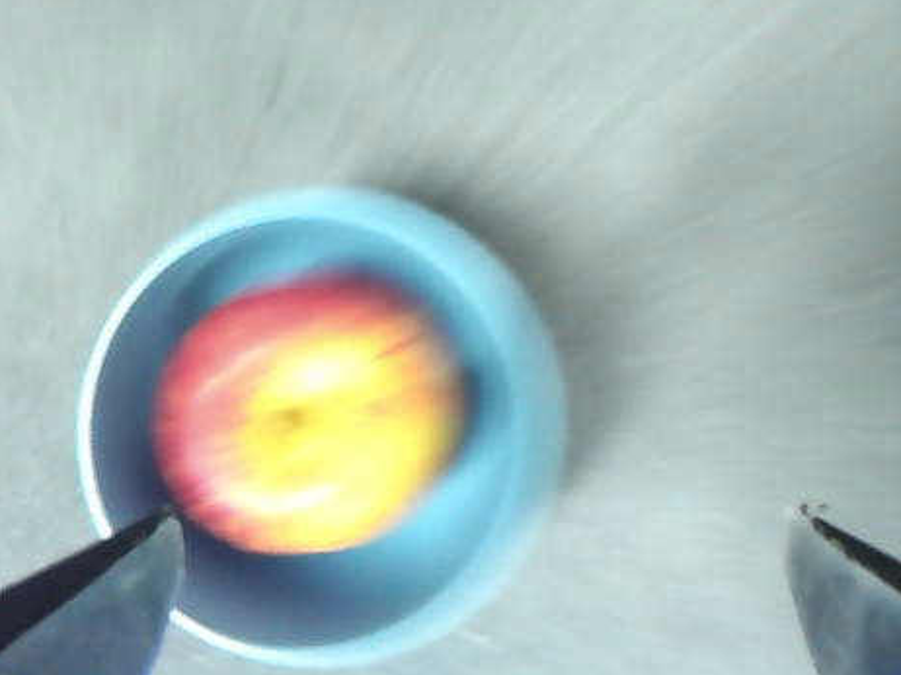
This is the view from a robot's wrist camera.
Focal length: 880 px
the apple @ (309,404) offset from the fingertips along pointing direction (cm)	8.4
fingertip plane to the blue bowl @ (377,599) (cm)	9.0
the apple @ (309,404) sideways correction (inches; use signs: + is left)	1.8
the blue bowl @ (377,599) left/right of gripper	left
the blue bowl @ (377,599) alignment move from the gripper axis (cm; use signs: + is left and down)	3.3, 7.8
